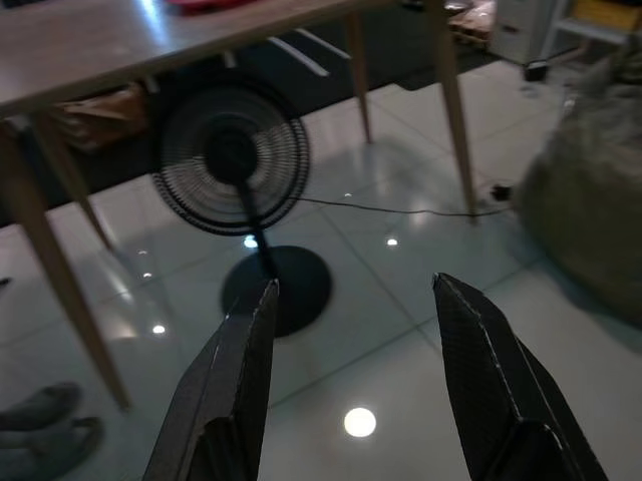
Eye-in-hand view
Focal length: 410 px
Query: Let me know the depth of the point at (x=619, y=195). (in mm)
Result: About 844 millimeters
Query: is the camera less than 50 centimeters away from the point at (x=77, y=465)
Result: Nope
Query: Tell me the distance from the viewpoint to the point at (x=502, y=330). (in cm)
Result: About 8.1 centimeters
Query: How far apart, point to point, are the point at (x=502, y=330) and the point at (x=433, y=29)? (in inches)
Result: About 38.1 inches
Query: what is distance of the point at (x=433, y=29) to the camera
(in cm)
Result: About 89.2 centimeters
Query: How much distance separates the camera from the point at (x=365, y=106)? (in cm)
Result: About 151.8 centimeters
